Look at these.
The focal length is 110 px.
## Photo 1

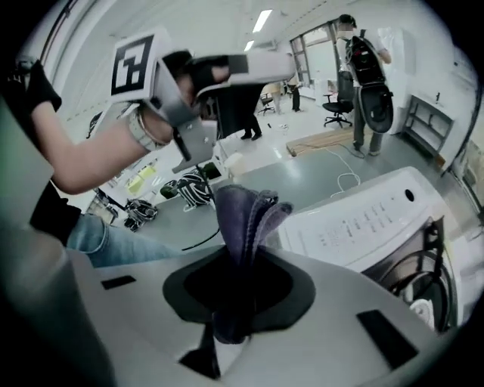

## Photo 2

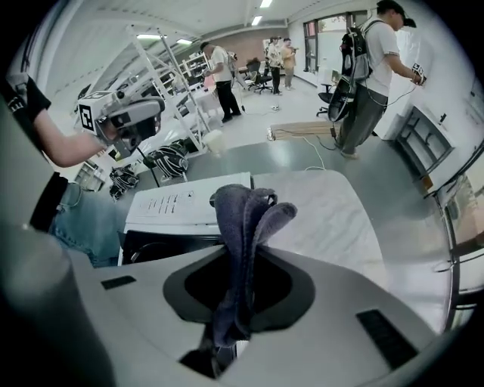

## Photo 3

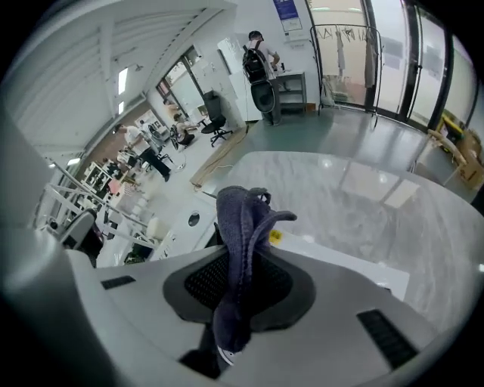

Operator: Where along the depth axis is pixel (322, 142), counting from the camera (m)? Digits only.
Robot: 1.22
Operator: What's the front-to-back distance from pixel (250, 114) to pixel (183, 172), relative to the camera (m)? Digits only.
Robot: 0.40
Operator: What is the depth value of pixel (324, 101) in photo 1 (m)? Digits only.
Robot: 2.34
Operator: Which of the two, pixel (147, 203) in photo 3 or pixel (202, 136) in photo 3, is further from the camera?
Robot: pixel (202, 136) in photo 3
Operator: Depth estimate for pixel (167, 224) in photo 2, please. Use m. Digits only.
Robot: 0.15
